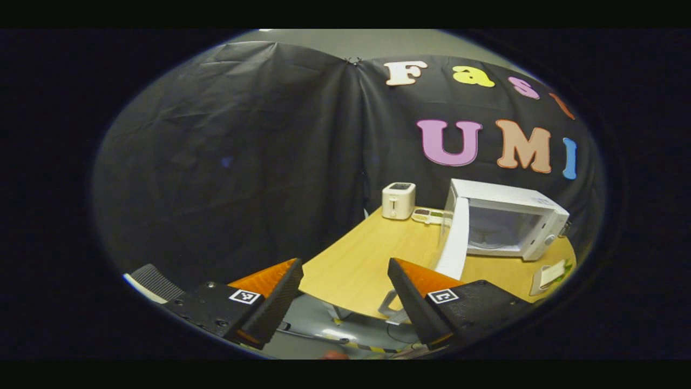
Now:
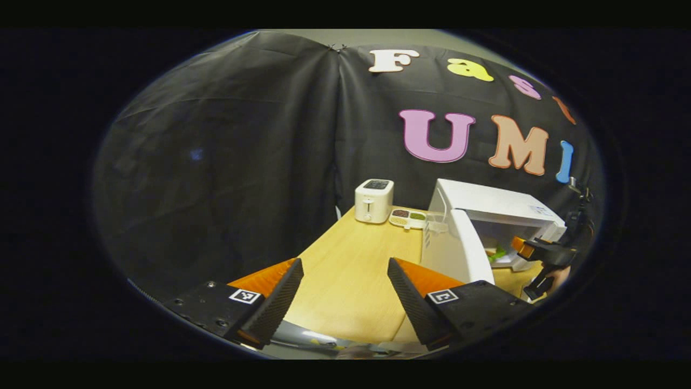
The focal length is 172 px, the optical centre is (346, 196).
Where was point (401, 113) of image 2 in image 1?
[419, 123]
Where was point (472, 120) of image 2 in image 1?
[479, 126]
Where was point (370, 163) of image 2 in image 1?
[394, 168]
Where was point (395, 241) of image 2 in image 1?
[416, 235]
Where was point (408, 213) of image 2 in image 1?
[429, 212]
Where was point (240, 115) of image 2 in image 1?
[284, 127]
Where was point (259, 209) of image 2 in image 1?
[300, 206]
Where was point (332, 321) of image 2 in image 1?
[362, 290]
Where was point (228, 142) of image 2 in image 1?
[275, 149]
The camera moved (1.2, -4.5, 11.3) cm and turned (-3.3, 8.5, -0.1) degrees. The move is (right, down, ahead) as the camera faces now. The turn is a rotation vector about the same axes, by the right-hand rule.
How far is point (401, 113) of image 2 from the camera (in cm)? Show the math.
Same point in image 1: (419, 123)
Lens distortion: too large to triangulate
Depth ≈ 64.7 cm
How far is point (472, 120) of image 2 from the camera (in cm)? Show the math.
Same point in image 1: (479, 126)
Lens distortion: too large to triangulate
Depth ≈ 49.7 cm
